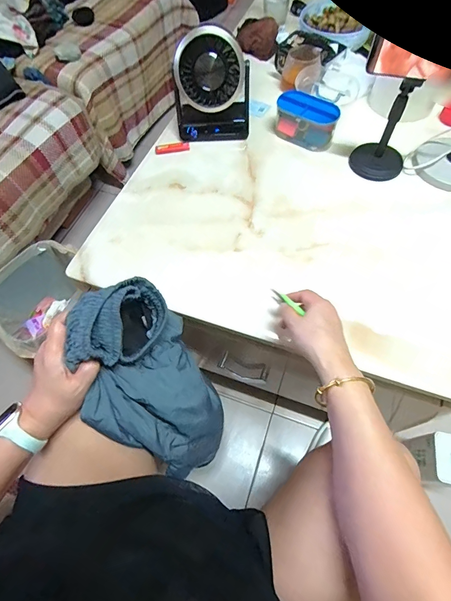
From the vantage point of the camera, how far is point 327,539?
35.4 centimetres

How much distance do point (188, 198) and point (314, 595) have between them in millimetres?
650

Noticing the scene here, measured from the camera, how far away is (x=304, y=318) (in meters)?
0.432

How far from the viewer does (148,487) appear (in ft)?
1.522

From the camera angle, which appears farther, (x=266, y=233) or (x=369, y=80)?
(x=369, y=80)

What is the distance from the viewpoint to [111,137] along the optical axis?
1.184 m

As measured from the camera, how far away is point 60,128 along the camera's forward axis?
0.963m

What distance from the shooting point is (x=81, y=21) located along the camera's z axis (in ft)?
3.902

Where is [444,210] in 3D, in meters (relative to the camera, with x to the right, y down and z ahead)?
(0.442, -0.182, 0.661)

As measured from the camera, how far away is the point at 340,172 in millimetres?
720

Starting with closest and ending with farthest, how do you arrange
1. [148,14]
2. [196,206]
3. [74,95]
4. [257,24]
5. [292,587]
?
[292,587]
[196,206]
[257,24]
[74,95]
[148,14]

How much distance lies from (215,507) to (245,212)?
52.1 cm

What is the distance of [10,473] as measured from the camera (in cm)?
37.0

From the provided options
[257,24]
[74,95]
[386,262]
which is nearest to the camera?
[386,262]

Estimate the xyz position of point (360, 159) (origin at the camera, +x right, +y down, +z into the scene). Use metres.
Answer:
(0.299, -0.312, 0.723)

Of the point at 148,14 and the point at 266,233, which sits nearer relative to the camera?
the point at 266,233

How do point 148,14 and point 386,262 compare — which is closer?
point 386,262

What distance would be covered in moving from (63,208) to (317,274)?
91.6cm

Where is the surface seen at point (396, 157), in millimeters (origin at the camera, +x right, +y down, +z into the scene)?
(371, -310, 712)

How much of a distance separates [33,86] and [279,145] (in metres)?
0.816

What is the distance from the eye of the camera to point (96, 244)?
2.075ft

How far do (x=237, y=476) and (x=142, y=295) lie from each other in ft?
1.925

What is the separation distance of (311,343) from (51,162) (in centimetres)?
93.4
